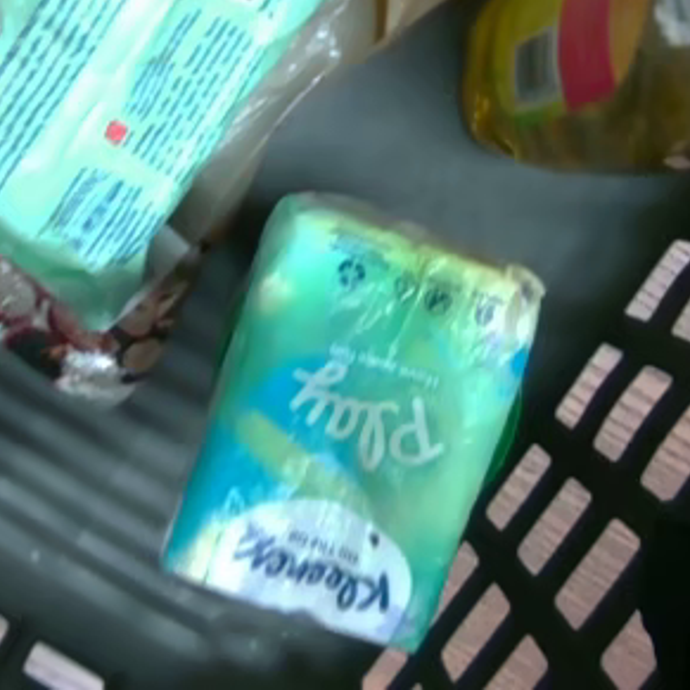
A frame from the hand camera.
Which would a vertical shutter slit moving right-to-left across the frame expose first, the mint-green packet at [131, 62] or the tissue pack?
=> the tissue pack
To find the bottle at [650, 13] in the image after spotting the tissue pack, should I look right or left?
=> right
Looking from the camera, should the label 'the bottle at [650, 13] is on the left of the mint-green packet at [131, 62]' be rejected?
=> yes
